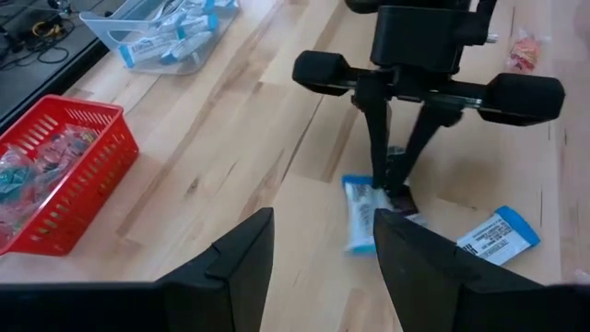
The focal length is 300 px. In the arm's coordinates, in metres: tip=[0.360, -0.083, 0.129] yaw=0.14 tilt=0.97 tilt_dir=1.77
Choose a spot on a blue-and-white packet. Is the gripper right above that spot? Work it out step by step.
Blue-and-white packet: pixel (504, 235)
Going straight down, the gripper lands at: (330, 301)
Error right in the picture: about 0.129 m
Error up in the picture: about 0.037 m
Picture right, in the arm's axes = (cos(yaw), sin(yaw)) = (cos(0.14), sin(0.14)) = (0.990, 0.140)
Picture up, in the arm's axes = (-sin(yaw), cos(yaw)) = (-0.140, 0.990)
Move = error right * picture right + error up * picture up = 0.129 * (0.990, 0.140) + 0.037 * (-0.140, 0.990) = (0.123, 0.055) m
New position = tip + move = (0.360, -0.083) + (0.123, 0.055) = (0.483, -0.028) m
Distance to move = sqrt(0.123^2 + 0.055^2) = 0.135 m
Lined up (within 0.02 m)? 0.135 >= 0.02, so no
